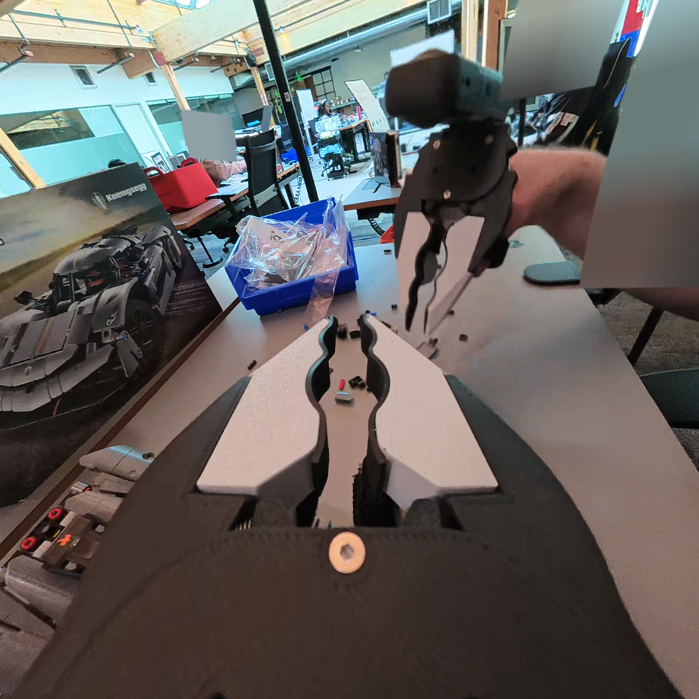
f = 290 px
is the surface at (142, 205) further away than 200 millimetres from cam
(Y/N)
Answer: Y
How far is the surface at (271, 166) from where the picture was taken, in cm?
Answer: Close to 230.4 centimetres.
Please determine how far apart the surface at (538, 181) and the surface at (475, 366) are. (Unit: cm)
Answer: approx 18.4 centimetres
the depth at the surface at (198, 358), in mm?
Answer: 476 millimetres.
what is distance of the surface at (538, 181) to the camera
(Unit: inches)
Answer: Maybe 9.5 inches.
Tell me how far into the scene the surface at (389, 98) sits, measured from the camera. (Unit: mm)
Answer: Around 171 millimetres.
